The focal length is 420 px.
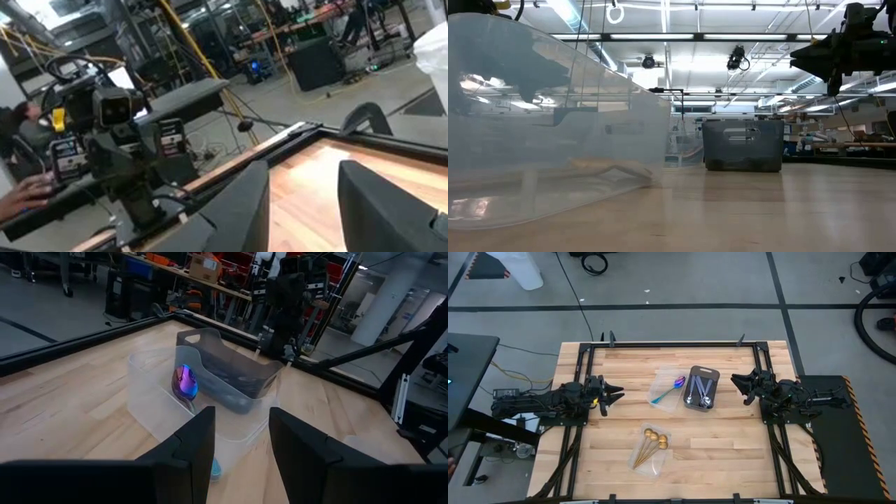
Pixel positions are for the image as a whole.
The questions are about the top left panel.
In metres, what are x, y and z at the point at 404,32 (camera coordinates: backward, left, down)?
(-5.266, -2.427, -1.250)

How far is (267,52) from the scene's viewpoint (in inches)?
242.49

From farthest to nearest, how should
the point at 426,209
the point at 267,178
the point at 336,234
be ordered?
the point at 336,234, the point at 267,178, the point at 426,209

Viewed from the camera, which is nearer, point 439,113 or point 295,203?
point 295,203

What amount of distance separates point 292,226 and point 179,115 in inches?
29.16

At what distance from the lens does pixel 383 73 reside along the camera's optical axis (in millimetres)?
4609

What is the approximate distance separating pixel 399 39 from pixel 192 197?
16.823 feet

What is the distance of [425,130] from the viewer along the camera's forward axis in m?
2.672

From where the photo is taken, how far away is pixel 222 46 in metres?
6.089

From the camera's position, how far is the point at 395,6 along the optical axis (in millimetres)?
5418

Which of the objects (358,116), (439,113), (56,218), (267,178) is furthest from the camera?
(439,113)

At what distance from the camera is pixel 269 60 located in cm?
621.1

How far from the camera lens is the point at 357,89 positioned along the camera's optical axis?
4.456m

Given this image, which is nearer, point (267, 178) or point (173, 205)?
point (267, 178)

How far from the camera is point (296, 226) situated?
0.580m

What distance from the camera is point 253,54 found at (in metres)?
6.264

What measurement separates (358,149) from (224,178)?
288 millimetres

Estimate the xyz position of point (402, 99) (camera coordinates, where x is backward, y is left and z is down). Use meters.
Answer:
(-3.463, -1.558, -0.228)

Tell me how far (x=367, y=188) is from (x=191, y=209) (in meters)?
0.739

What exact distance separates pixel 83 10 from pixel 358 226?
600.5cm

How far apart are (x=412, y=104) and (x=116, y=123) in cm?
313.9

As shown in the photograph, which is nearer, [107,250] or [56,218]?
[107,250]

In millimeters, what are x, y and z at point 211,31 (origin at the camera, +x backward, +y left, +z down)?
(-6130, 168, -1402)
